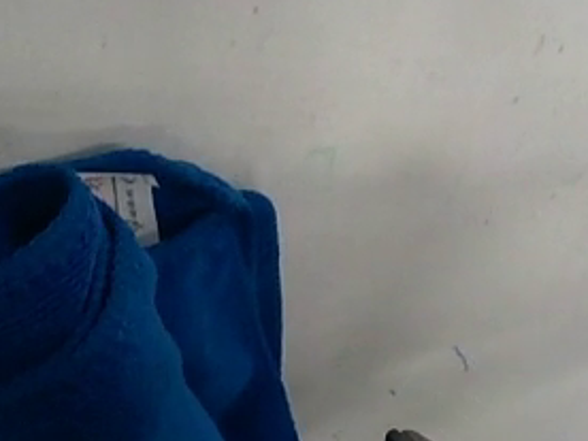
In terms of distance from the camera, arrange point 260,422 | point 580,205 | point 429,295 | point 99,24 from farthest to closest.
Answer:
point 580,205
point 429,295
point 260,422
point 99,24

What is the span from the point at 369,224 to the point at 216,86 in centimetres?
8.9

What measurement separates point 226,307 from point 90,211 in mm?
77

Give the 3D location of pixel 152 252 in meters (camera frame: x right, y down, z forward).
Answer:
(-0.034, 0.008, 0.197)

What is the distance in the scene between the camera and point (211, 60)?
0.693 feet

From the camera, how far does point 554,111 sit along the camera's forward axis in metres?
0.34

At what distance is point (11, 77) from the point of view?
0.575 feet

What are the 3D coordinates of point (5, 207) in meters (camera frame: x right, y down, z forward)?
(-0.055, -0.002, 0.155)

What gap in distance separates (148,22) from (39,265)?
0.257 feet

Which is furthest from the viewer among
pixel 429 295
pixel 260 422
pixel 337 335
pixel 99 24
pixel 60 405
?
pixel 429 295

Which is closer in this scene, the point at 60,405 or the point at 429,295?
the point at 60,405

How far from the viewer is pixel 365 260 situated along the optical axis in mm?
290

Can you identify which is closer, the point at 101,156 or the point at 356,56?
the point at 101,156

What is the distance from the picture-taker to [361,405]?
32.5 centimetres

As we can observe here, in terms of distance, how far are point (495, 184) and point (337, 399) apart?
0.10m

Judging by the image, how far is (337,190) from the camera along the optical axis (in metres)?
0.27

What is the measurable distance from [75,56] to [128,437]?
0.09 metres

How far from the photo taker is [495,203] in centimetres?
33.5

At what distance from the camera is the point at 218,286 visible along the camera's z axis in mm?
215

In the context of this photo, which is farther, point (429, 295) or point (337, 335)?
point (429, 295)

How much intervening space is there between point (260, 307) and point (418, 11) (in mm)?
101

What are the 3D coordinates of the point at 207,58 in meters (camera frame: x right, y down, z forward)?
(-0.022, -0.040, 0.210)

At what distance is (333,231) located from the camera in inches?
10.67
